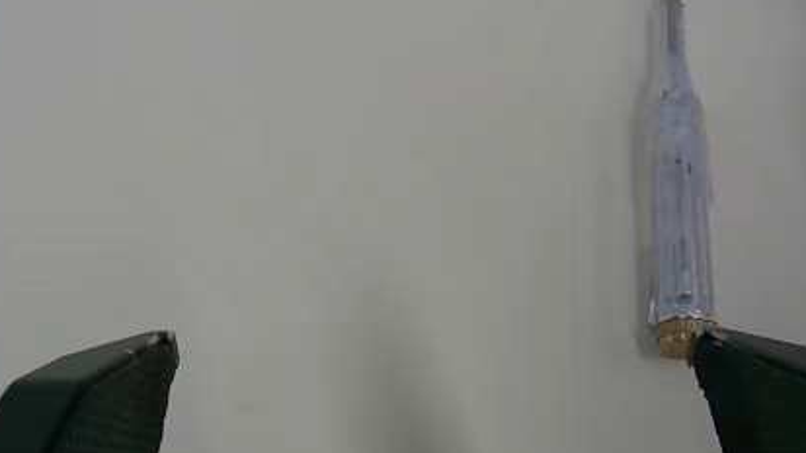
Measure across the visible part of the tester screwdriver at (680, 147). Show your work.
True span ≈ 1.3 cm
Edges: (651, 148), (705, 147)
Span in the image = √((705 - 651)² + (148 - 147)²) = 54 px
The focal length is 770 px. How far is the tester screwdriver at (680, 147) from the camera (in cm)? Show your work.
Depth = focal length · true span / span in the image = 770 · 1.3 / 54 = 18.5 cm
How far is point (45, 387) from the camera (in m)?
0.073
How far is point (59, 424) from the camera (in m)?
0.067
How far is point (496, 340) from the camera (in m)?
0.173
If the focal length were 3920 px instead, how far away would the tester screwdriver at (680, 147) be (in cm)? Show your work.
Depth = focal length · true span / span in the image = 3920 · 1.3 / 54 = 94.4 cm
